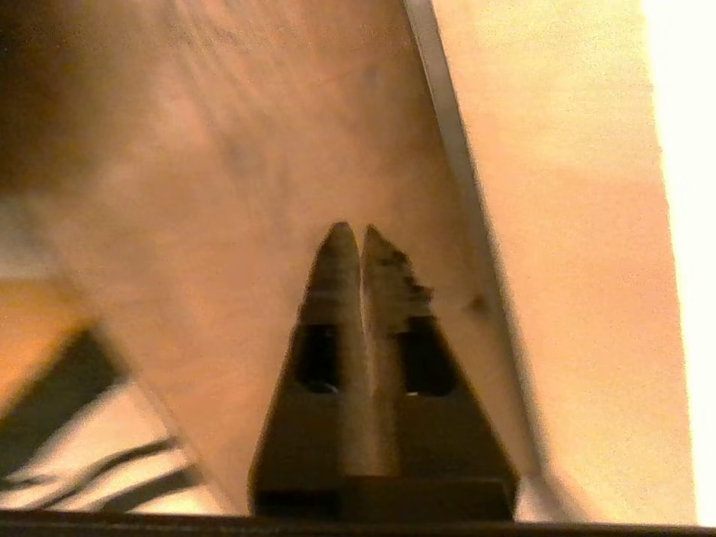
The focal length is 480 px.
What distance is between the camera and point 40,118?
46.8 centimetres

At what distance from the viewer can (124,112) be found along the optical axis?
0.49 metres

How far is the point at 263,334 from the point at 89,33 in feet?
1.26

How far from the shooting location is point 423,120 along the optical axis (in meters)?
0.57

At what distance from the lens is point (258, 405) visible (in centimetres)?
63.9

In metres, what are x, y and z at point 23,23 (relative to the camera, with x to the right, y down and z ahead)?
(-0.326, -0.239, 0.437)

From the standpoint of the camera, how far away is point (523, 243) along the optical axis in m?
0.43

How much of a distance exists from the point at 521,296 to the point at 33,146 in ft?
1.71

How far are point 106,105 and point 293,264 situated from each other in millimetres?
270

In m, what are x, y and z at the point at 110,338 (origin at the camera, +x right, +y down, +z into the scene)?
(-0.301, 0.086, 0.557)

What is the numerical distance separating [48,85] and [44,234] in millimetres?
160

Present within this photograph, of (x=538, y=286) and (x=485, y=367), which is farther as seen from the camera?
(x=485, y=367)

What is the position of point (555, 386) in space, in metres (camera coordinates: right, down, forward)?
(0.197, 0.119, 0.500)

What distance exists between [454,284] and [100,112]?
0.47 m

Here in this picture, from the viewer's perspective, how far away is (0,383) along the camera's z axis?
21.51 inches

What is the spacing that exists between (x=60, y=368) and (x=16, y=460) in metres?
0.15

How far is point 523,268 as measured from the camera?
1.464 ft

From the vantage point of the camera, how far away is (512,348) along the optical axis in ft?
2.29

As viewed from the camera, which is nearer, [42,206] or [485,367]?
[42,206]

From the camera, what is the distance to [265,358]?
61.9 cm
